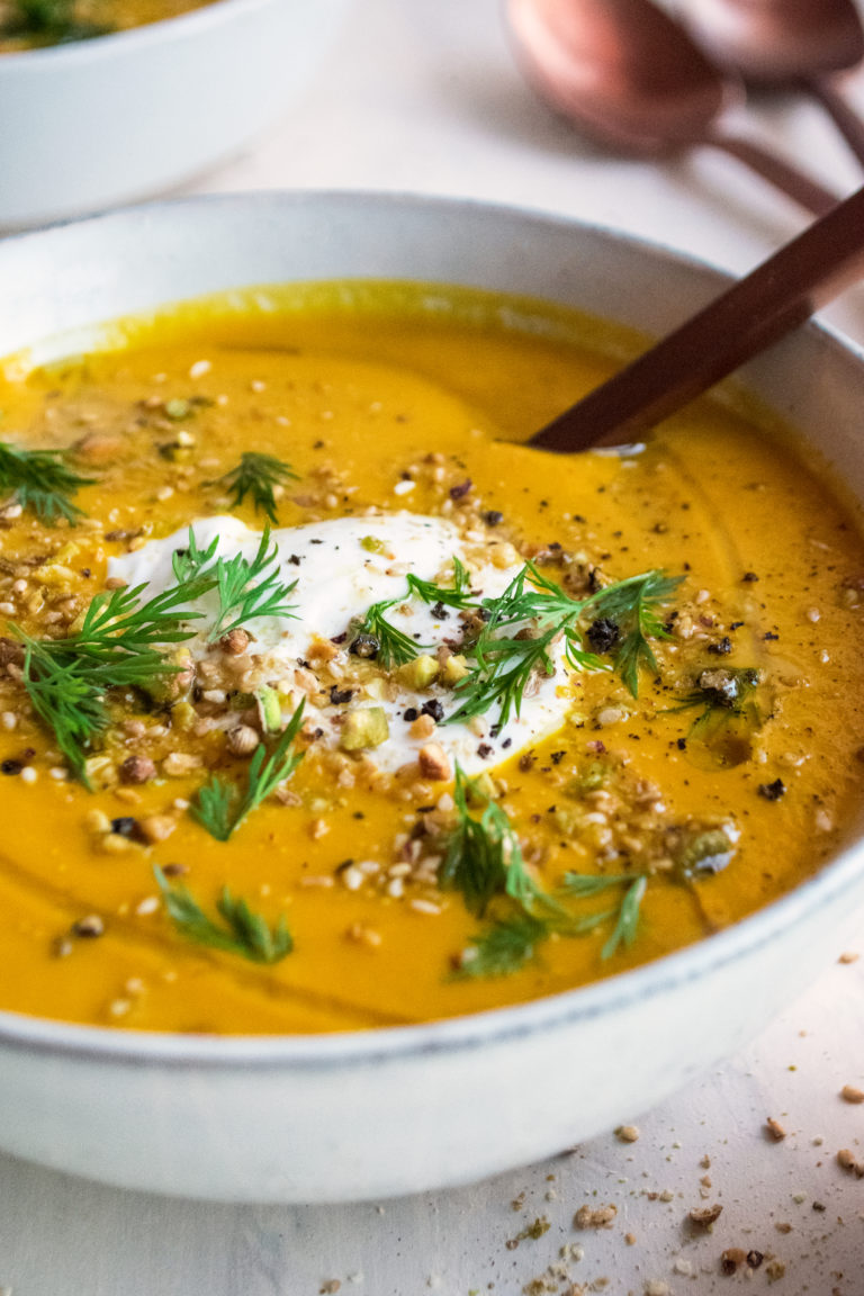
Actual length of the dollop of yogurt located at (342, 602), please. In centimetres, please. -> Approximately 6.8 cm.
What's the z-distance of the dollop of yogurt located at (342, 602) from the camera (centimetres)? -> Approximately 31.1 cm.
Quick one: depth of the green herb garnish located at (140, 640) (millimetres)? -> Approximately 300 mm.
